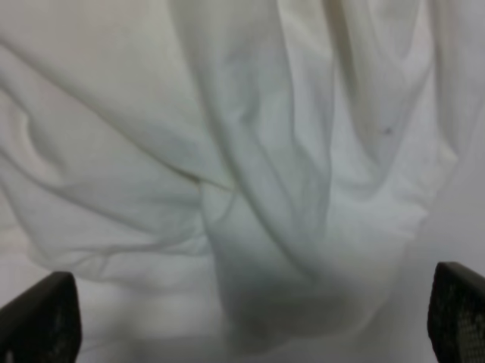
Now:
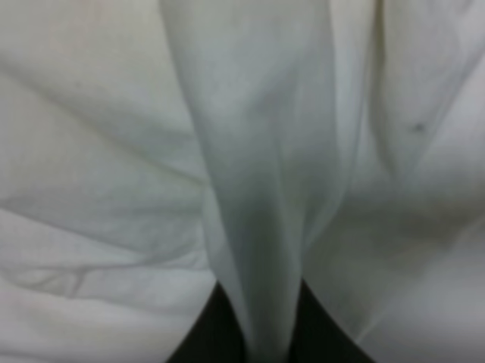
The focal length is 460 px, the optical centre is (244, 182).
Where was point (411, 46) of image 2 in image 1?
[314, 105]
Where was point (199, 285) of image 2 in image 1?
[184, 271]
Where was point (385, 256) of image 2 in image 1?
[312, 248]
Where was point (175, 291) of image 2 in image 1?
[166, 276]
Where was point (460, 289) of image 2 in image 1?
[364, 271]
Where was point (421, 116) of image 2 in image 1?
[325, 148]
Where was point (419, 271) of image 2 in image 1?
[335, 258]
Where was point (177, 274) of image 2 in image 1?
[168, 263]
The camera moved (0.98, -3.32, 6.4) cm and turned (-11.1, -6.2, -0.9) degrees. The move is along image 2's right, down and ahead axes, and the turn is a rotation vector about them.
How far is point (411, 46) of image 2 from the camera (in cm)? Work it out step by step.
Match in image 1: (314, 105)
Lens distortion: small
With the camera's turn undone = (314, 105) rotated by (11.1, 6.2, 0.9) degrees = (373, 8)
Disparity in x = 373 - 411 = -38 px
Pixels from centre = 373 - 244 = 129 px
Depth = (focal length × move right - pixels from centre × move ahead) / disparity = (460 × 0.98 - 129 × 6.4) / (-38) = (450.8 - 825.6) / (-38) = -374.8 / (-38) = 9.9 cm
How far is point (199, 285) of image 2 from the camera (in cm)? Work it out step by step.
Match in image 1: (184, 271)
Lens distortion: small
With the camera's turn undone = (184, 271) rotated by (11.1, 6.2, 0.9) degrees = (234, 180)
Disparity in y = 180 - 285 = -105 px
Pixels from centre = 180 - 182 = -2 px
Depth = (focal length × move down - pixels from centre × move ahead) / disparity = (460 × (-3.32) - (-2) × 6.4) / (-105) = (-1527.2 - (-12.8)) / (-105) = -1514.4 / (-105) = 14.4 cm
